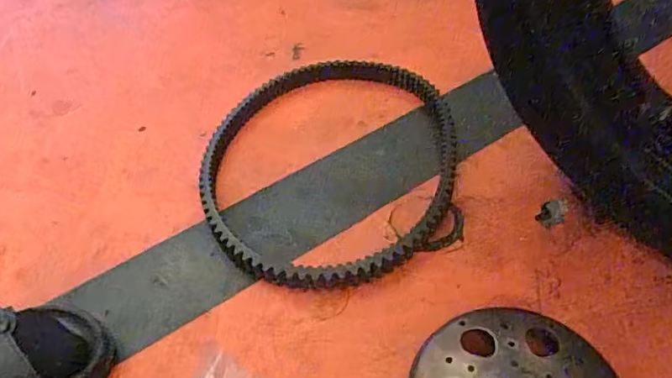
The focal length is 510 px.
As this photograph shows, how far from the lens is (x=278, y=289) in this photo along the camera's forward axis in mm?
476

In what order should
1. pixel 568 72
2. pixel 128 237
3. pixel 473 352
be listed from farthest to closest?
1. pixel 568 72
2. pixel 128 237
3. pixel 473 352

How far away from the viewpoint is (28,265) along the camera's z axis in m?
0.535

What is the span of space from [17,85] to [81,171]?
24.7 centimetres

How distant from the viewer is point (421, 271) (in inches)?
19.10

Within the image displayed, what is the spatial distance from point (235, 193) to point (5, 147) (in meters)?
0.344

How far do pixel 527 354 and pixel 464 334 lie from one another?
0.154ft

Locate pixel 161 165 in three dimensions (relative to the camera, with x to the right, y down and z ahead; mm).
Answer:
(-208, -29, 612)

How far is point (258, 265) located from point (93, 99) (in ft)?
1.430

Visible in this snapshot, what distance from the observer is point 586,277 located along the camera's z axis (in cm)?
47.8

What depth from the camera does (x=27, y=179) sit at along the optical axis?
2.034ft

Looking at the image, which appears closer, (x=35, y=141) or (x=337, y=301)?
(x=337, y=301)

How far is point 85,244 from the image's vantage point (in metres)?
0.546

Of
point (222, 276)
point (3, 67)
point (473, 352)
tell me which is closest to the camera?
point (473, 352)

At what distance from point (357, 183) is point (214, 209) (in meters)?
0.163

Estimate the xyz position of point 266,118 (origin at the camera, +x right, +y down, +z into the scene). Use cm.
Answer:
(-8.6, -8.8, 63.9)

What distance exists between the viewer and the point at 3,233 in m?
0.563

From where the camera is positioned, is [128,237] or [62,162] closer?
[128,237]

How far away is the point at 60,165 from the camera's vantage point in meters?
0.635

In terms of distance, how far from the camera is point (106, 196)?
1.935 ft

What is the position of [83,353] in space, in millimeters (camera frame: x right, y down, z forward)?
(-213, 139, 433)

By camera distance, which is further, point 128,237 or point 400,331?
point 128,237

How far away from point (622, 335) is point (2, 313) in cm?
52.7
